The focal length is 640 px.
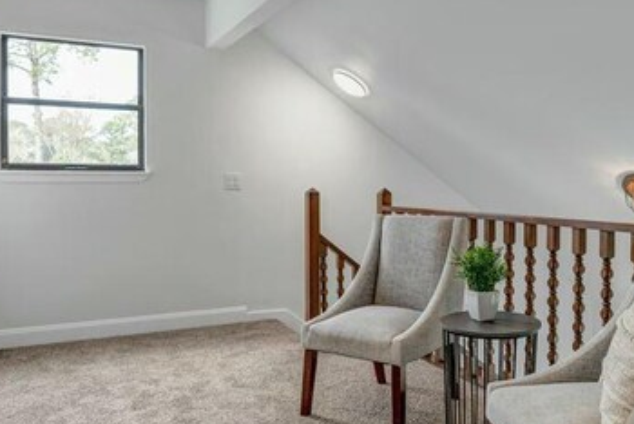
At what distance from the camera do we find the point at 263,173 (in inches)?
201

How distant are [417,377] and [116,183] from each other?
100 inches

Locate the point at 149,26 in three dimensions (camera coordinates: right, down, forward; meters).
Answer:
(-1.17, -1.32, 4.75)

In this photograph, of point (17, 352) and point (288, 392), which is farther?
point (17, 352)

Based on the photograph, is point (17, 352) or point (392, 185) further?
point (392, 185)

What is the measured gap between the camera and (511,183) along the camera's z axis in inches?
176

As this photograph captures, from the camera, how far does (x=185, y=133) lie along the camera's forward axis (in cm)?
487

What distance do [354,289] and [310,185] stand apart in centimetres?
214

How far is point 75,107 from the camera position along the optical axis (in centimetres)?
464

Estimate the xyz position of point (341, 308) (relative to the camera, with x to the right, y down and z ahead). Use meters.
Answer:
(0.13, 0.47, 3.16)

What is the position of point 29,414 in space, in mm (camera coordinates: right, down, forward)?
(-1331, 948, 3280)

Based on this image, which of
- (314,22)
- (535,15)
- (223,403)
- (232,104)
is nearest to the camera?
(535,15)

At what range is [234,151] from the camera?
16.4 ft

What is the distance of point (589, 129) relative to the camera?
319cm

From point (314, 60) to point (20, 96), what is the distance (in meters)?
1.96

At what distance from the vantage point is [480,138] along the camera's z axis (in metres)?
4.10

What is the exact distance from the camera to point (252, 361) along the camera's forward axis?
400 cm

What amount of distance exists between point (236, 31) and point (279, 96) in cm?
88

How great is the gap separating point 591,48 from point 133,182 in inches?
129

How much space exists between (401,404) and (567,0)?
1790 mm

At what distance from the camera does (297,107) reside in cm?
517

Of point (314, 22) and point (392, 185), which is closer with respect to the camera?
point (314, 22)

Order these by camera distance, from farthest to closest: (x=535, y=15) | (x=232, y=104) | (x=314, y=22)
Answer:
(x=232, y=104), (x=314, y=22), (x=535, y=15)
